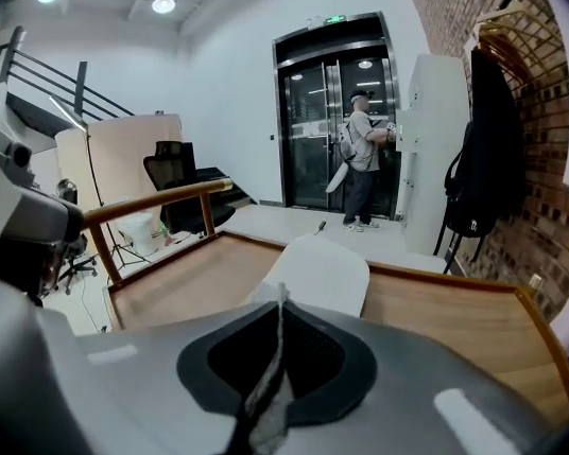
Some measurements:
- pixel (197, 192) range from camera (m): 0.33
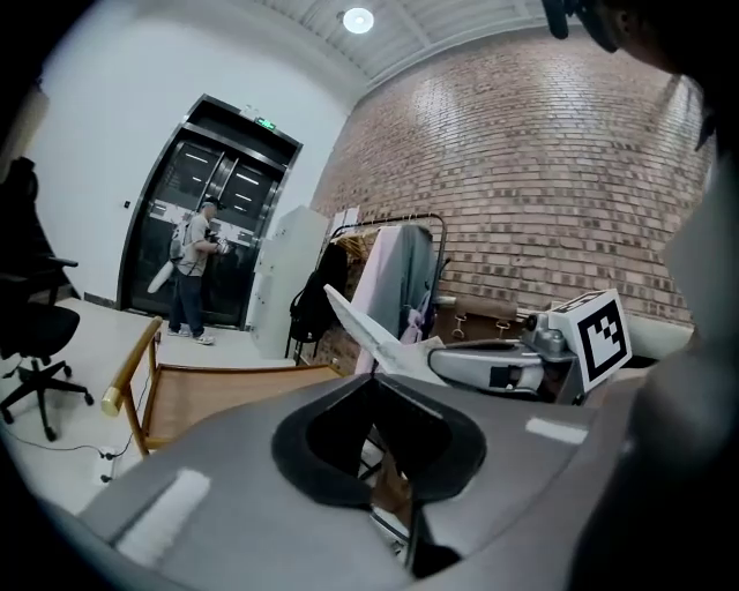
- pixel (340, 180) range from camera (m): 2.16
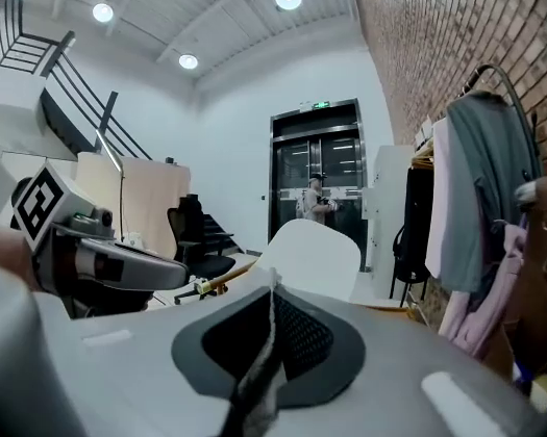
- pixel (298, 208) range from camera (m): 3.09
